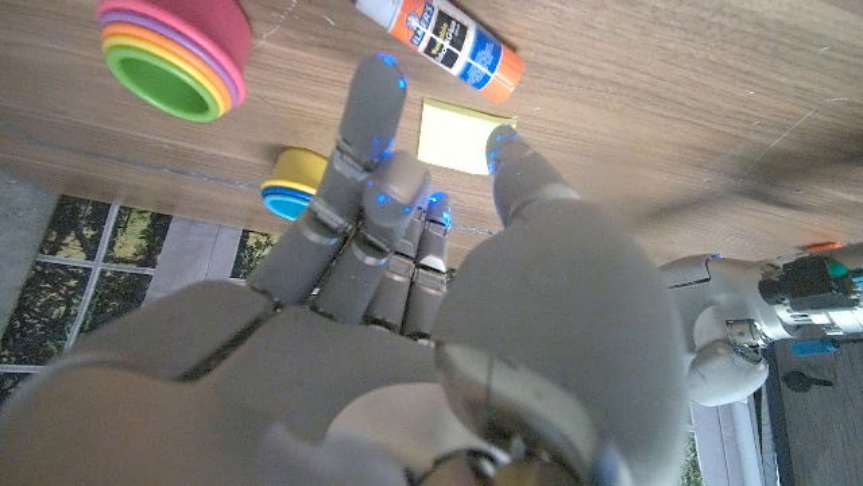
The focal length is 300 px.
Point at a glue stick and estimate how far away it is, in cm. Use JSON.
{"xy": [438, 45], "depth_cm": 16.4}
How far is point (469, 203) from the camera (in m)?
0.39
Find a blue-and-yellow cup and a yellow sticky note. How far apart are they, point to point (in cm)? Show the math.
Blue-and-yellow cup: pixel (298, 182), depth ≈ 31.4 cm
Yellow sticky note: pixel (457, 135), depth ≈ 26.4 cm
Offset in the image plane ≈ 16.5 cm
Depth offset = 31.4 - 26.4 = 5.0 cm
Straight-line distance = √(offset in the image plane² + depth offset²) = √(16.5² + 5.0²) = 17.2 cm
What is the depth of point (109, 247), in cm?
64.2
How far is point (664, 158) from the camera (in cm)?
25.5
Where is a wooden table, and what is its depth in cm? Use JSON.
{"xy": [701, 81], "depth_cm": 18.6}
